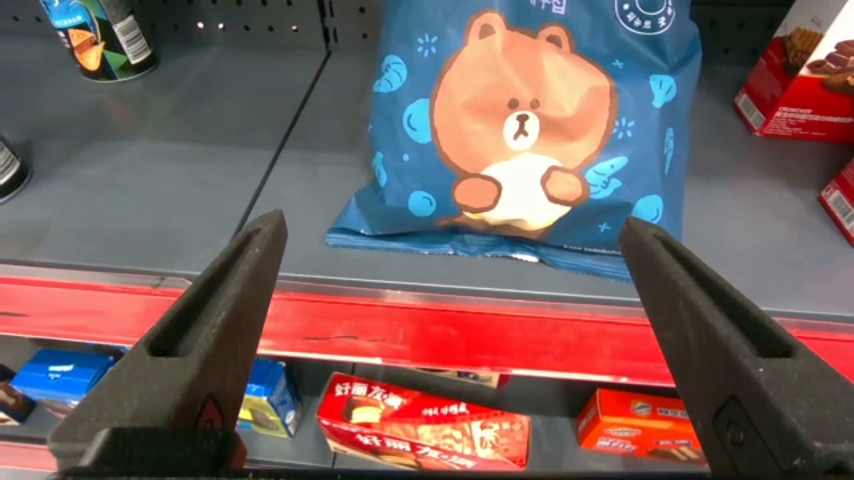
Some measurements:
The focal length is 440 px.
**Question:** Please work out how wide the bear near (523, 112) is. Reply in plain English.
**Answer:** 7.2 cm, roughly.

**Question:** Which one is less deep in the scene, the bear near (523, 112) or the red box near (402, 427)? Reply in plain English.
**Answer:** I'd say the bear.

**Question:** How distant is the bear near (523, 112) from the red box near (402, 427)? Reply in plain English.
**Answer:** Looks like 37.7 cm.

